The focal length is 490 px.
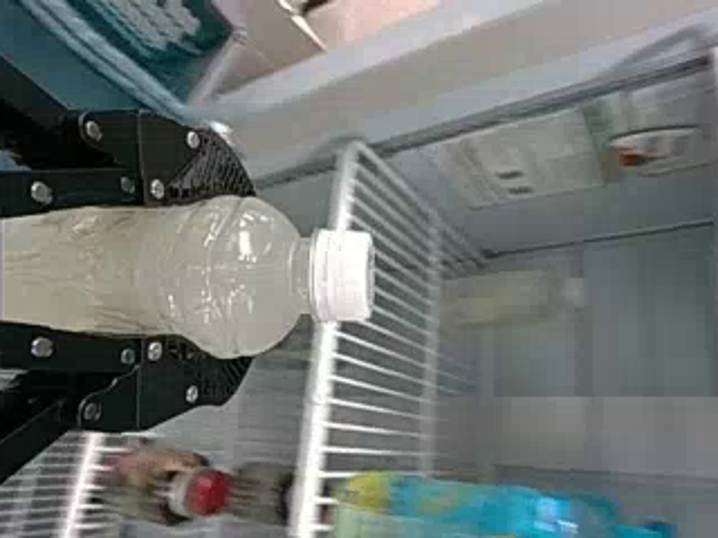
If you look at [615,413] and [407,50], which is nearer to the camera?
[407,50]

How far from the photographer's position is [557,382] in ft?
1.927

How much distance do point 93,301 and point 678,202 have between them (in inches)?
20.95

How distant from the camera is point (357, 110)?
0.408 m

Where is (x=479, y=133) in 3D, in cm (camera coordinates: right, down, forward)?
(10.4, -11.7, 41.2)

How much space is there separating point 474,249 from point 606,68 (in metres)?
0.288

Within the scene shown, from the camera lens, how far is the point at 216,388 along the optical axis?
16.5cm

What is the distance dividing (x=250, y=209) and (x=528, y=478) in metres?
0.549

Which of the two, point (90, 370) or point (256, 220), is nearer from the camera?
point (90, 370)

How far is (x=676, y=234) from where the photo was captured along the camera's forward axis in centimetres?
53.6

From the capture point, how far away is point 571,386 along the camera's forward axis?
1.892 ft

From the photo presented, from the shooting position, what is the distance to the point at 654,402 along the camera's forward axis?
1.676ft

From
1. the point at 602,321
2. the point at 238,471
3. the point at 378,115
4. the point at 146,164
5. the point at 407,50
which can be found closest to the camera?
the point at 146,164

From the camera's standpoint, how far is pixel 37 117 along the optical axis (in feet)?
0.384

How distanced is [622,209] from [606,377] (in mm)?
202

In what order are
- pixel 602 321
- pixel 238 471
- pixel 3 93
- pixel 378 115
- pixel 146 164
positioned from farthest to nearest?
pixel 602 321 > pixel 238 471 > pixel 378 115 > pixel 146 164 > pixel 3 93

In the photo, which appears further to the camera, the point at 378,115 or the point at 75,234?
the point at 378,115

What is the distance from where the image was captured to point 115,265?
0.490 feet

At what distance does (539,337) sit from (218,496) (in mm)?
415

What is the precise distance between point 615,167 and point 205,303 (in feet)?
1.377

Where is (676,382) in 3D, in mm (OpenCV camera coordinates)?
(354, 127, 510)

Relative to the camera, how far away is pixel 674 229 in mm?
529

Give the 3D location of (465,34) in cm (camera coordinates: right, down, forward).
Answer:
(7.2, -15.8, 32.0)
